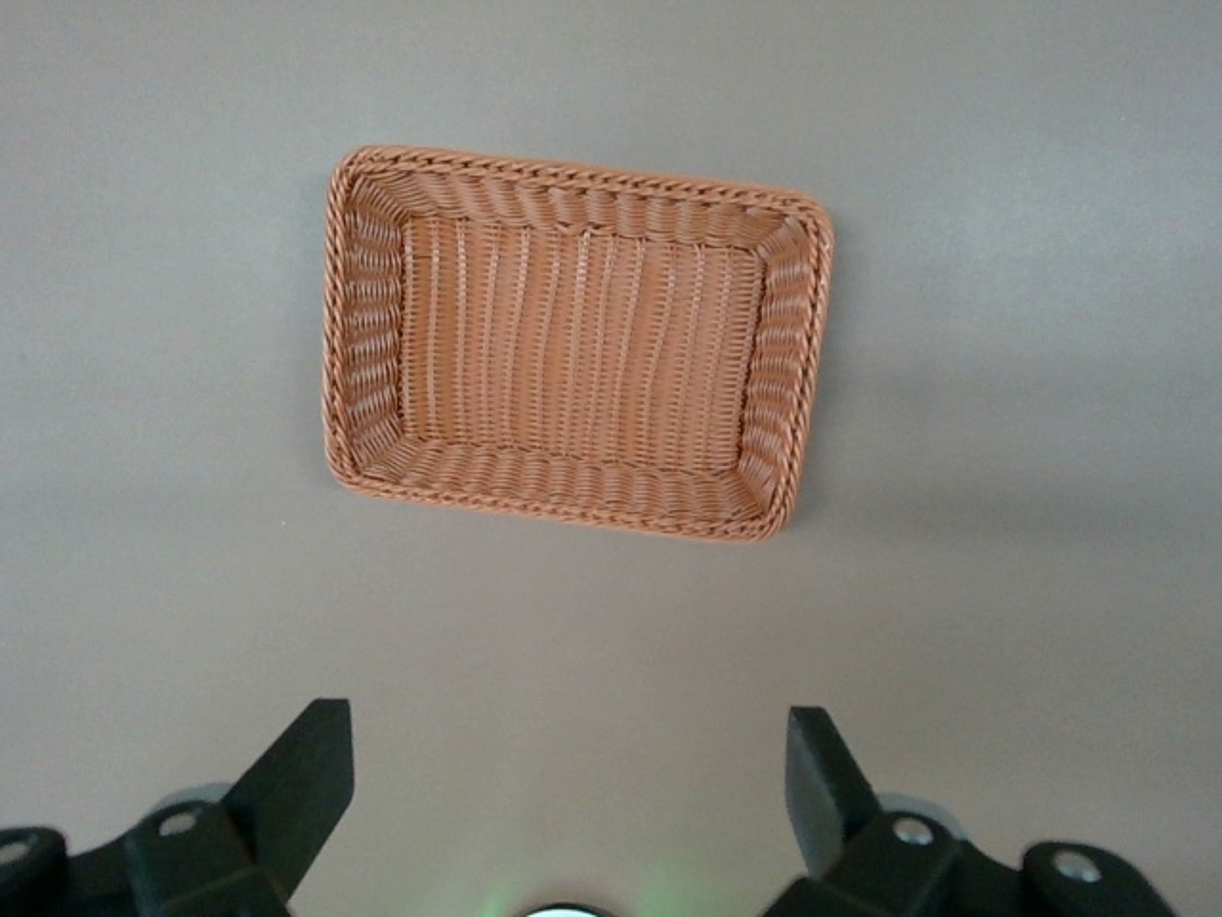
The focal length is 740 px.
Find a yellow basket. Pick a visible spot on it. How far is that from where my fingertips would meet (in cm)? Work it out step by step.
Where the fingertips would meet: at (570, 746), depth ≈ 16.4 cm
Yellow basket: at (566, 342), depth ≈ 57.1 cm
Ahead = object depth - fingertip depth = 57.1 - 16.4 = 40.7 cm
Right of the fingertips ≈ -2.9 cm
Down from the fingertips ≈ -15.8 cm
Distance = sqrt(ahead^2 + right^2 + down^2) = sqrt(40.7^2 + (-2.9)^2 + (-15.8)^2) = 43.8 cm
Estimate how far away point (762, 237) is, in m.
0.526
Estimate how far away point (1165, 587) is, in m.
0.592
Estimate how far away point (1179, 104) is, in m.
0.519
